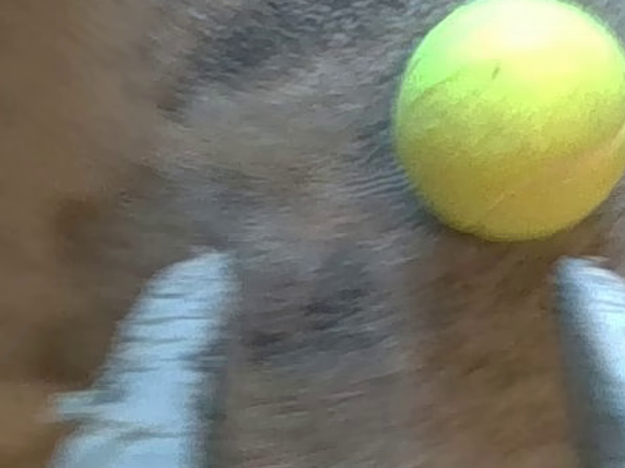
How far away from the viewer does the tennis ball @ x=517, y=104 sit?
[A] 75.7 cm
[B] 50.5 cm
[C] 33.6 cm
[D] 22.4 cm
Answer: D
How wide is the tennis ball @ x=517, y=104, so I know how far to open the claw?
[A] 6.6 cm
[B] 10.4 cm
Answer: A
